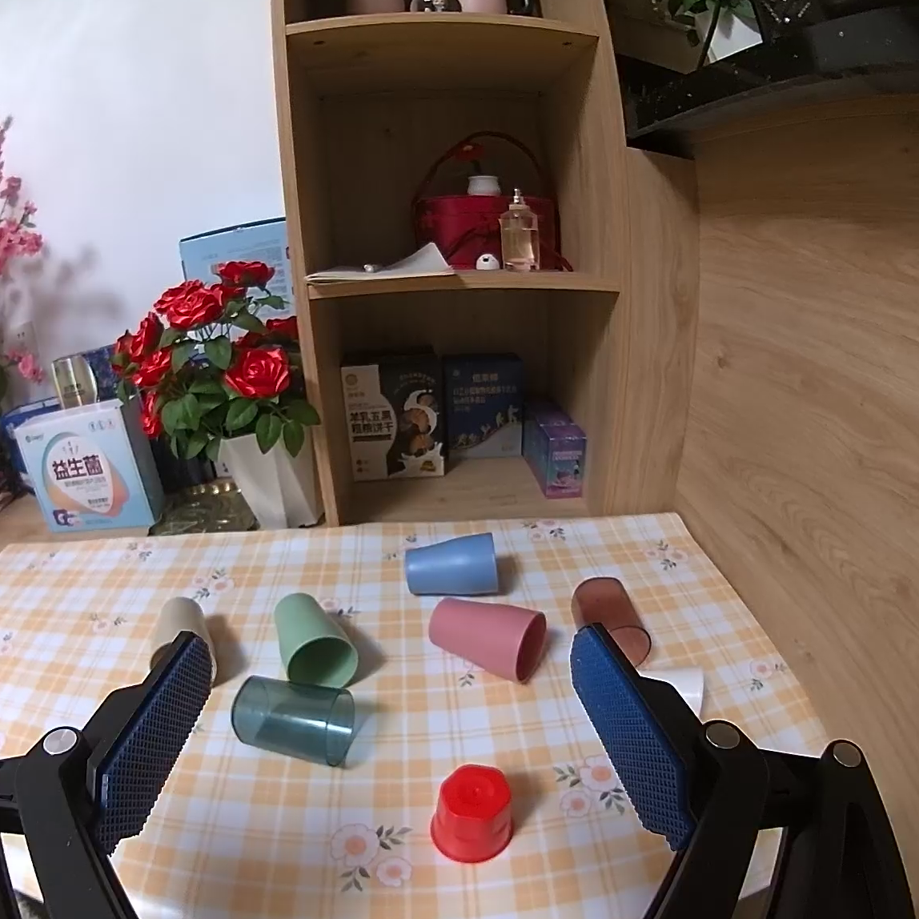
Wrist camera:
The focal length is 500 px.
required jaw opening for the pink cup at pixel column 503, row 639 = 6 cm
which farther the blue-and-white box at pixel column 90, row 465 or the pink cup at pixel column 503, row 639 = The blue-and-white box
